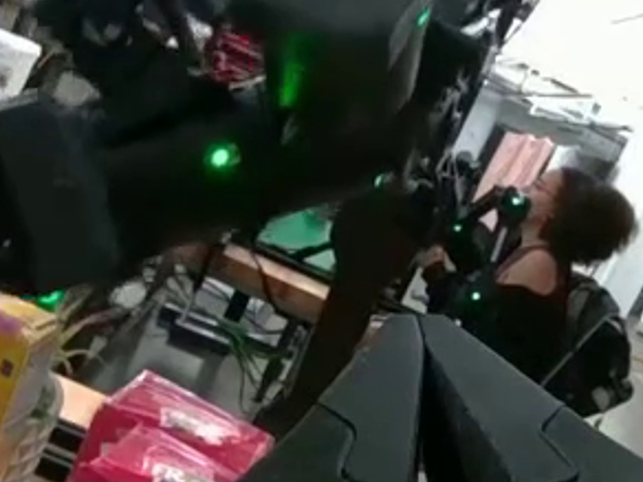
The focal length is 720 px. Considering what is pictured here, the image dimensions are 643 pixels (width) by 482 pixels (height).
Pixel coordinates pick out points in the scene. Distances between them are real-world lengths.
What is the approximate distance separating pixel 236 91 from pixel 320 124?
44 millimetres

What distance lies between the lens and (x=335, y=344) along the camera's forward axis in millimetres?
612

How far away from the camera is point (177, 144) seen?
10.38 inches

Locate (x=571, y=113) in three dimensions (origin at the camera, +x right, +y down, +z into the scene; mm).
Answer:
(1652, -843, 4601)

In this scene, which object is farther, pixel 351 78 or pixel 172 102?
pixel 172 102

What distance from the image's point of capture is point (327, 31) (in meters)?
0.200

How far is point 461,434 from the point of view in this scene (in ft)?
0.255

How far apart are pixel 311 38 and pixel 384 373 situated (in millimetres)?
139

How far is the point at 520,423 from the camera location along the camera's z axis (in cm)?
7.0

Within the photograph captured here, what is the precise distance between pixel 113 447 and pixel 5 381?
8.0 cm

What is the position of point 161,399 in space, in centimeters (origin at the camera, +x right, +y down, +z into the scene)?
(-7.2, 7.2, 32.8)

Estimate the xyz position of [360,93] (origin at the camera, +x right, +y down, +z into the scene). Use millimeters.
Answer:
(12, -46, 224)

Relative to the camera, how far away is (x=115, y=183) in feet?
0.850

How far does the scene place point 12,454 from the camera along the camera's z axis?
37.3 centimetres

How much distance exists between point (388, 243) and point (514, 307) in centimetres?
157.8

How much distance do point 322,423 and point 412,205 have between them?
46.1 cm

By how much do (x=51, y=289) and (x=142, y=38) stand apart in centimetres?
10.5

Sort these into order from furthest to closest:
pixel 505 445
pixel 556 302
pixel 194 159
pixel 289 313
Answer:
pixel 556 302 > pixel 289 313 > pixel 194 159 > pixel 505 445

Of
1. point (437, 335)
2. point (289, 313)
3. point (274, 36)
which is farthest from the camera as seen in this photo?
point (289, 313)

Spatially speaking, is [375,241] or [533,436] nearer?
[533,436]

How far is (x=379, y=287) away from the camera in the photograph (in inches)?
22.42

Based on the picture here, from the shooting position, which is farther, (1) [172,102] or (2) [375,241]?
(2) [375,241]

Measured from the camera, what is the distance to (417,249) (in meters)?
0.548
